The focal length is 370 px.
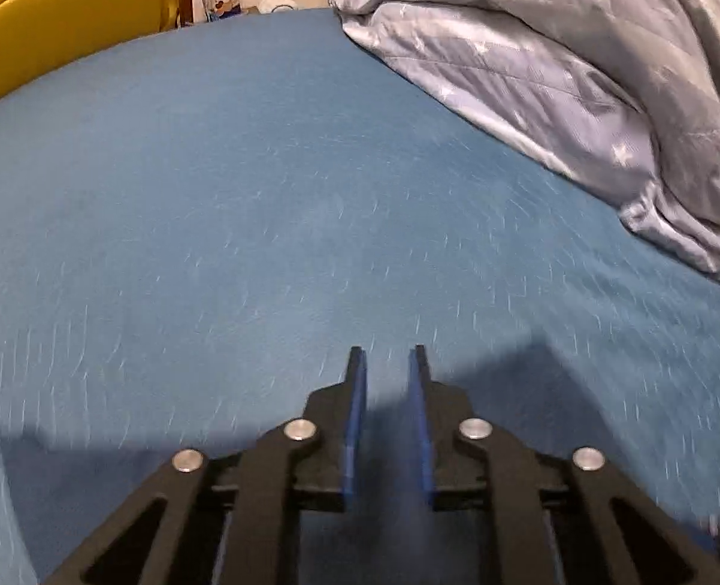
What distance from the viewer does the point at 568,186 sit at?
38.0cm

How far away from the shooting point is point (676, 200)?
0.997 feet

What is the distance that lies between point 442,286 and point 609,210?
26.8cm

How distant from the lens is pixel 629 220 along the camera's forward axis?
0.336m

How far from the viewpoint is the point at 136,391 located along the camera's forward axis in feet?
0.631

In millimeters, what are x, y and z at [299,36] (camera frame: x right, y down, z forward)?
(-168, -642, 775)

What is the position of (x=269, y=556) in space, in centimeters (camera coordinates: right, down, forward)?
(-1.5, 4.2, 4.7)

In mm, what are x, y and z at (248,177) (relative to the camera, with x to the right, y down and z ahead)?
(-109, -110, 338)

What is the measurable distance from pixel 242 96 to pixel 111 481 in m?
0.510

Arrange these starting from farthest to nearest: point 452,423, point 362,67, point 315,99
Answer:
point 362,67 > point 315,99 > point 452,423

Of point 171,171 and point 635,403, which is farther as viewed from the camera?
point 171,171

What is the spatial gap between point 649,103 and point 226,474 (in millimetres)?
459

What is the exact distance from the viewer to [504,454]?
7.4 centimetres

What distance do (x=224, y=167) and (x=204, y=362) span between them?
22.1cm

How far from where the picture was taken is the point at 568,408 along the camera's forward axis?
0.660ft

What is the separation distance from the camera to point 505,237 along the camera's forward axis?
0.306 meters

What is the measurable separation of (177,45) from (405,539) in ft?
3.650

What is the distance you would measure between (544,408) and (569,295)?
108 millimetres

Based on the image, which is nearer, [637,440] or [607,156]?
[637,440]

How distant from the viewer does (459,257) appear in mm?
285

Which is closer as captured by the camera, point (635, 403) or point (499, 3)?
point (635, 403)

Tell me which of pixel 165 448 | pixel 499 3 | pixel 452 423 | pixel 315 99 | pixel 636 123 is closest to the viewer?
pixel 452 423

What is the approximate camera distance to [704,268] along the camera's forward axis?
0.300 metres
